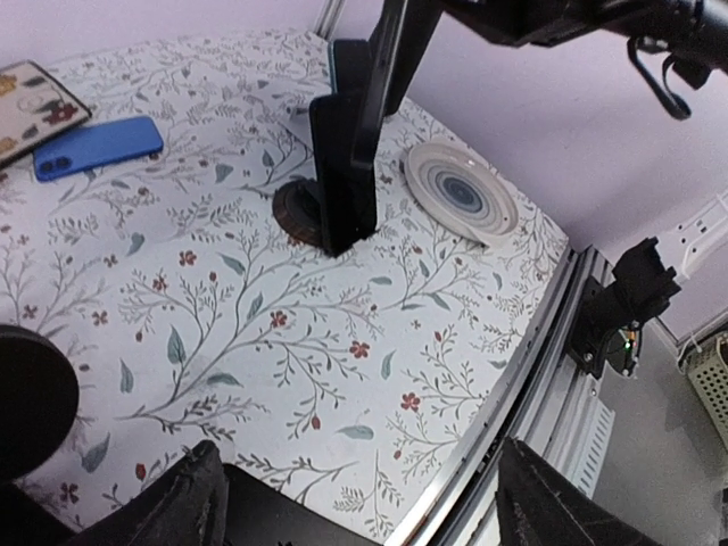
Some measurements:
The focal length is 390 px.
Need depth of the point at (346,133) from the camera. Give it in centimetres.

32.7 cm

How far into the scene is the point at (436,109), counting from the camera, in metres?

0.722 m

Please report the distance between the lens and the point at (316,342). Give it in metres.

0.316 m

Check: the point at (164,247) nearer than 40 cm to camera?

Yes

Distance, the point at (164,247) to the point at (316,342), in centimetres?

15.7 cm

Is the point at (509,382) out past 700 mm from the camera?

No

